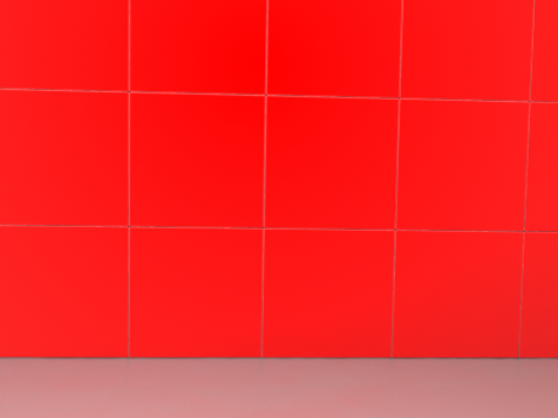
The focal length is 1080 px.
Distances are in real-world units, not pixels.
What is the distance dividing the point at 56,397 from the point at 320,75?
1472mm

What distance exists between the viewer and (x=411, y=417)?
345 centimetres

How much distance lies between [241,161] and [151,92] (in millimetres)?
412

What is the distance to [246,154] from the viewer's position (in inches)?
159

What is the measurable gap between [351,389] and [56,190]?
1.31 metres

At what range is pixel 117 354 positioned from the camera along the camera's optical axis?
13.5 ft

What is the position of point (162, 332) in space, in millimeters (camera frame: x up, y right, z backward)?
(-464, -437, -4119)

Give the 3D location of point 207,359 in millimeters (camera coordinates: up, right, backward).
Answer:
(-567, -268, -4121)

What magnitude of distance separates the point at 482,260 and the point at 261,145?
95cm

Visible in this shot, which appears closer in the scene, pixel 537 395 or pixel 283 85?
pixel 537 395

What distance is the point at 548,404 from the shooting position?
359cm

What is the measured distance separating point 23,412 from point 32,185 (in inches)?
36.2

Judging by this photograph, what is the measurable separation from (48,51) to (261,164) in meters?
0.87

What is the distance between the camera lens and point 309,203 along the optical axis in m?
4.06

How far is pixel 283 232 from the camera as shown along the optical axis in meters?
4.08

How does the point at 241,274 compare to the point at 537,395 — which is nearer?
the point at 537,395

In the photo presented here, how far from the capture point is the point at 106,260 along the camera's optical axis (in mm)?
4079

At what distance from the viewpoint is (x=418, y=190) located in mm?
4063

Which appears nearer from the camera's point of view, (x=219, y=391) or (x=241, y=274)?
(x=219, y=391)

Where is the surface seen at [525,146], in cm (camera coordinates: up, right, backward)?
(24, 94, -405)

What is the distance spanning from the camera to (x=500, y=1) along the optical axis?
397cm
